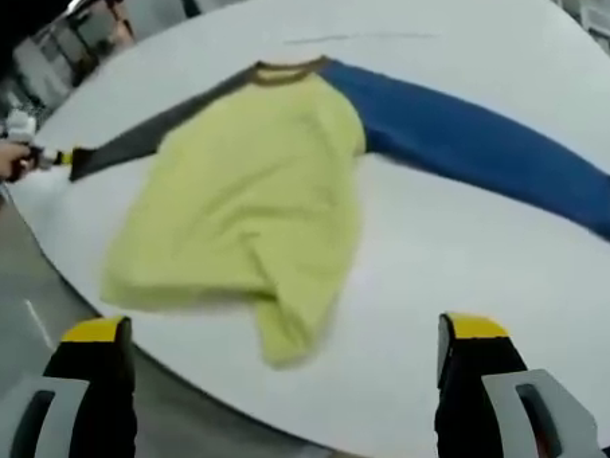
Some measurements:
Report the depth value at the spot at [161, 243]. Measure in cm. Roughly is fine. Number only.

28

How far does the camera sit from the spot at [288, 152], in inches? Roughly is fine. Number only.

12

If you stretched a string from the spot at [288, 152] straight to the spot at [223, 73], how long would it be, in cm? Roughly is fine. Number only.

33

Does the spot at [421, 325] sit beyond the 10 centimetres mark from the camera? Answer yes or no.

Yes

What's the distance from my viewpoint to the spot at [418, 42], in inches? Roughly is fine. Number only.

15

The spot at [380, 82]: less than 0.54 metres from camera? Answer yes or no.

Yes

